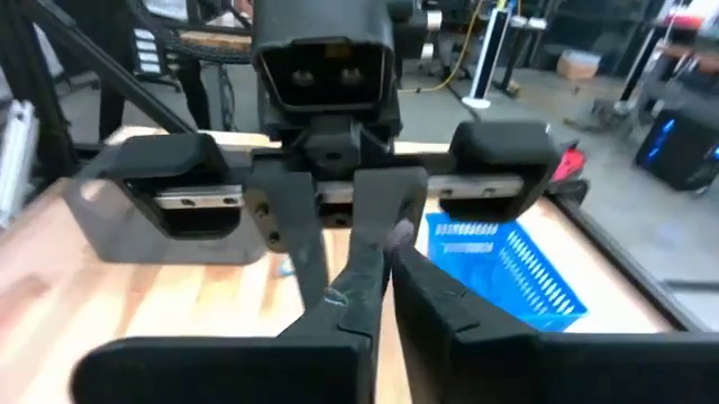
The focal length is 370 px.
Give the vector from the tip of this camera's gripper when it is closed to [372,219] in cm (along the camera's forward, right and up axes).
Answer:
(3.3, -0.5, 1.1)

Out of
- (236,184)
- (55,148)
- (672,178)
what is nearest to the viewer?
(236,184)

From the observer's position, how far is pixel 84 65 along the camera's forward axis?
1.418 ft

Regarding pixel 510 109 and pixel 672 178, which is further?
pixel 510 109

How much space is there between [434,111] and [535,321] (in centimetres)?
337.5

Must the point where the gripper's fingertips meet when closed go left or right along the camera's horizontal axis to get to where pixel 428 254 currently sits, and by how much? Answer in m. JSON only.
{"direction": "right", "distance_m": 0.068}

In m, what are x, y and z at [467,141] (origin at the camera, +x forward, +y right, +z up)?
(0.151, 0.046, 0.024)

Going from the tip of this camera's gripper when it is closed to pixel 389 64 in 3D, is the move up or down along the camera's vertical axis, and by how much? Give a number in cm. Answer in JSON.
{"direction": "up", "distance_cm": 6.8}

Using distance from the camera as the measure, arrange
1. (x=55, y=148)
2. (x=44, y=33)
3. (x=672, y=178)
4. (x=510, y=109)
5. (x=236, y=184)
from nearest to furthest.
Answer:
(x=236, y=184) < (x=44, y=33) < (x=55, y=148) < (x=672, y=178) < (x=510, y=109)

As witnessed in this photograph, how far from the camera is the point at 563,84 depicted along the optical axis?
4.728m

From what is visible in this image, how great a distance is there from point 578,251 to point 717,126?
9.169ft

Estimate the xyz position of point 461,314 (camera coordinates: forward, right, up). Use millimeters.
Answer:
(65, 19, -21)

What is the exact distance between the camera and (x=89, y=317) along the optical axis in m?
0.324

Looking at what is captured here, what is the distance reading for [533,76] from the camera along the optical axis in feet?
15.991

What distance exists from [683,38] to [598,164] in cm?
128.8

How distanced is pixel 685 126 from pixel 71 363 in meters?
3.406

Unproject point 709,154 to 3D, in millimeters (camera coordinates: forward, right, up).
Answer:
(2374, 2307, 297)

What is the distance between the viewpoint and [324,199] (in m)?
0.166

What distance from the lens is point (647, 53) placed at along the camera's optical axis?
3.275 m

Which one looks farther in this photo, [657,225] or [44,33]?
[657,225]

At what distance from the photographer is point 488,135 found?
148 mm

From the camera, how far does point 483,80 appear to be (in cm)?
342.0

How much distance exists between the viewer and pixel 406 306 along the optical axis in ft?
0.283

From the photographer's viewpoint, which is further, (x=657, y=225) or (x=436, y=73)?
(x=436, y=73)

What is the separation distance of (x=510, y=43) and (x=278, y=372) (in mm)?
4354

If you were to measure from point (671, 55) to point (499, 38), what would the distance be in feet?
4.657

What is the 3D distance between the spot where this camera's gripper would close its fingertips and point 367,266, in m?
0.024
